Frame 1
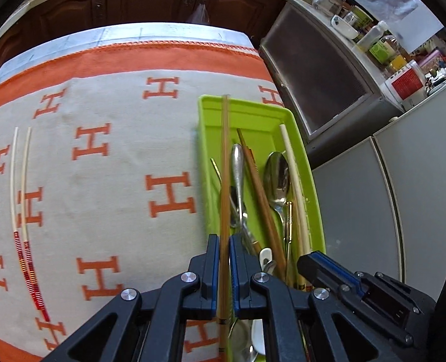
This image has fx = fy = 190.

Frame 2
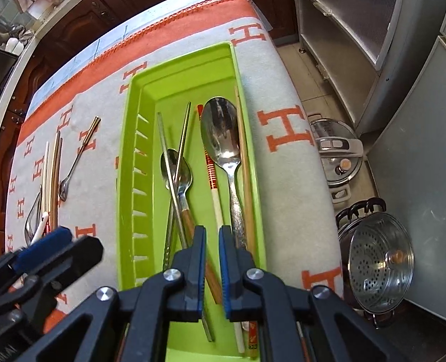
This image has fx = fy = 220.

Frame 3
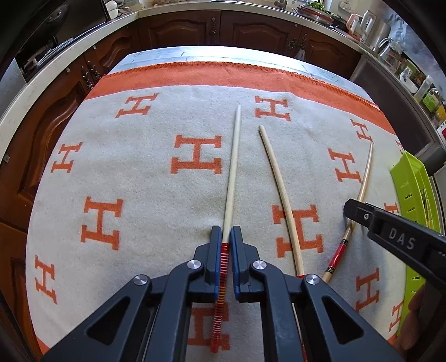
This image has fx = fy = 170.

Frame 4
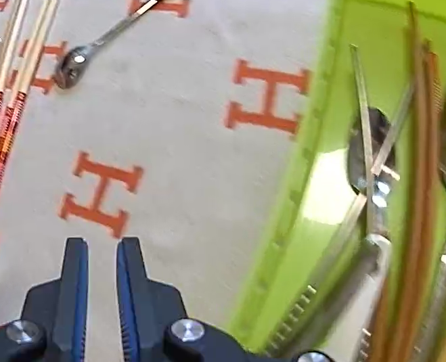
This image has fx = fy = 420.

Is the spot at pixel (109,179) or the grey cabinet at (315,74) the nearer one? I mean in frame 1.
The spot at pixel (109,179).

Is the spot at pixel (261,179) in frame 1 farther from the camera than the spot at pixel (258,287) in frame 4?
Yes.

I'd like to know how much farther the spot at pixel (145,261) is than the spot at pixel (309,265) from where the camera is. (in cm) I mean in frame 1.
3.4 centimetres.

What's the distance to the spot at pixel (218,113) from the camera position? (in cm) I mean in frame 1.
21.0 centimetres.

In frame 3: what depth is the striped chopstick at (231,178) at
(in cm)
14.8 centimetres.

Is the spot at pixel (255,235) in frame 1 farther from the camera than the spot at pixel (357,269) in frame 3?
Yes.

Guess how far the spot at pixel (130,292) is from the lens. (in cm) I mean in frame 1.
6.5 centimetres.

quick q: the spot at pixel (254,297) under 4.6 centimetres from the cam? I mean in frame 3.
No.

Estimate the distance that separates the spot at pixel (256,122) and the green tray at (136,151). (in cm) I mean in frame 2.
12.0 centimetres.

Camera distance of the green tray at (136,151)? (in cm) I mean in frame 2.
20.0 centimetres.

